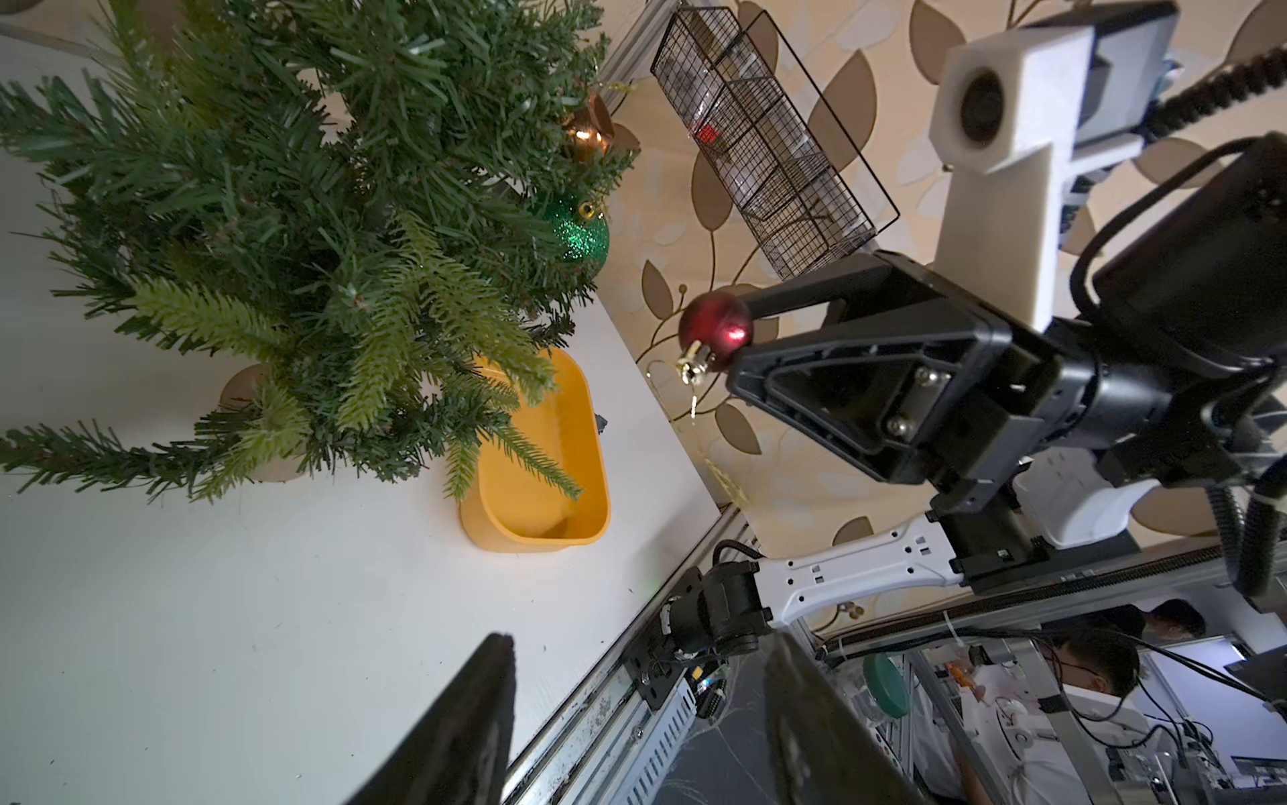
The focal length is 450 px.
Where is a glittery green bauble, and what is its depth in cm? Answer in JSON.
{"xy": [583, 230], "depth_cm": 25.1}
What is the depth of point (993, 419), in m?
0.160
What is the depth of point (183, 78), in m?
0.182
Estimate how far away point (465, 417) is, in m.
0.258
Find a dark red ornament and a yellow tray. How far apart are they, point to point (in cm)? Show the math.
Dark red ornament: pixel (717, 323), depth ≈ 15.8 cm
Yellow tray: pixel (538, 512), depth ≈ 52.0 cm
Offset across the image ≈ 20.7 cm
Depth offset = 52.0 - 15.8 = 36.2 cm
Total distance = √(offset across the image² + depth offset²) = √(20.7² + 36.2²) = 41.7 cm
